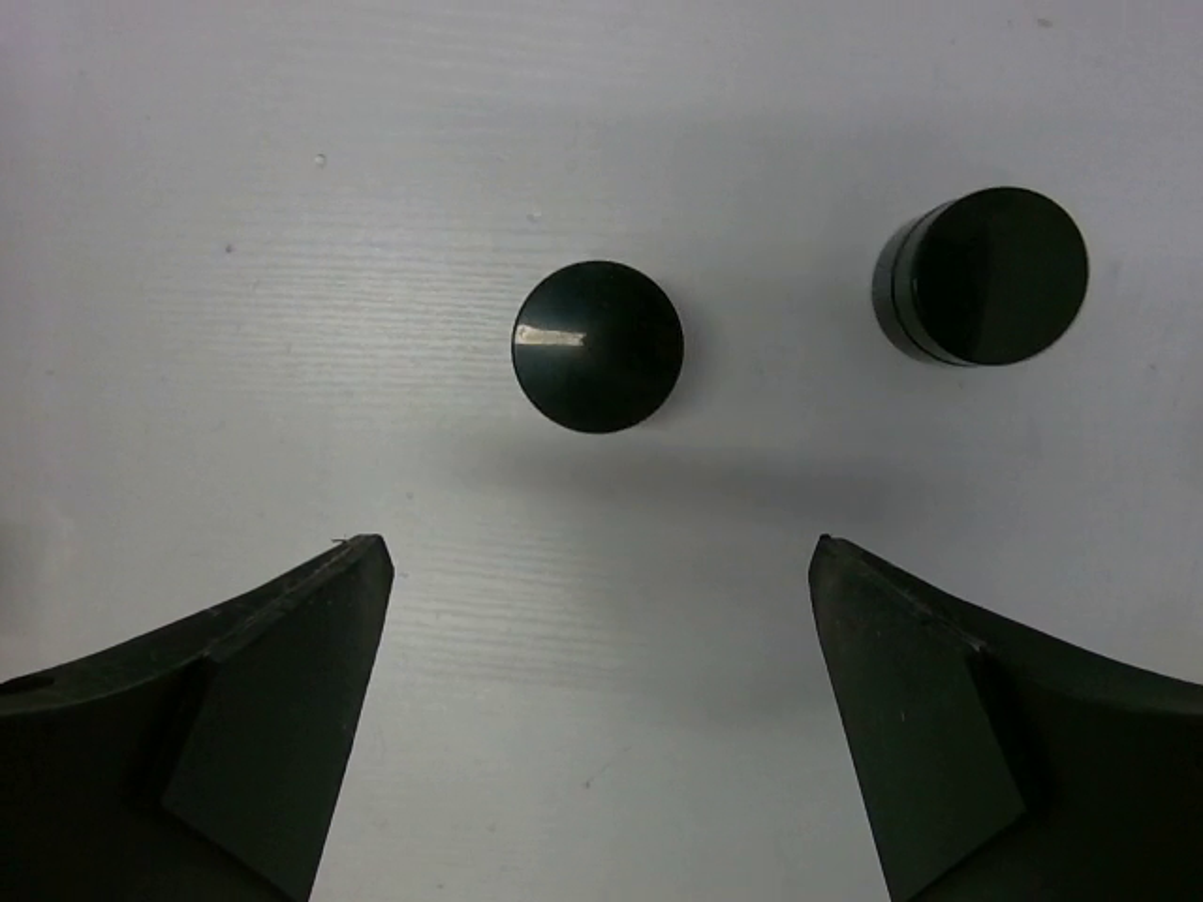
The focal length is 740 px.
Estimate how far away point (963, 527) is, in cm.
22.4
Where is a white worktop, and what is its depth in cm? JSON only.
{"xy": [282, 226], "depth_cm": 21.9}
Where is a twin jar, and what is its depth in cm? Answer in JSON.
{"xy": [980, 273], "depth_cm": 18.4}
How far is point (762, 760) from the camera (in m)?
0.24
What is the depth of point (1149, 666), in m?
0.23
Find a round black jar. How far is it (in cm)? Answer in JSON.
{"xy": [598, 346], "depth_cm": 19.0}
